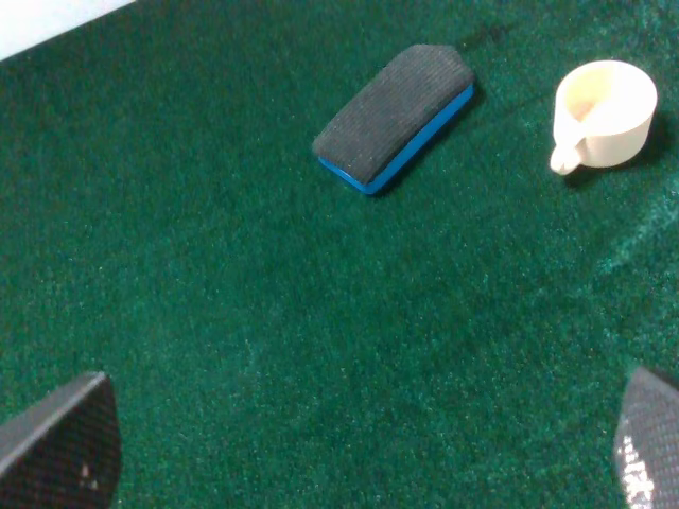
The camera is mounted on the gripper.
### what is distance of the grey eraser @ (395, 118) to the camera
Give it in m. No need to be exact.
0.41 m

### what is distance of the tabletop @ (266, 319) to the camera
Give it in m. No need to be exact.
0.38 m

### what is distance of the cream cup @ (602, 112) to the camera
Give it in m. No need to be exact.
0.39 m

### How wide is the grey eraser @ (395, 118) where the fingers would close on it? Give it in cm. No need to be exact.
6 cm

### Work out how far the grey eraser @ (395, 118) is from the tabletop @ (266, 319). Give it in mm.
150 mm

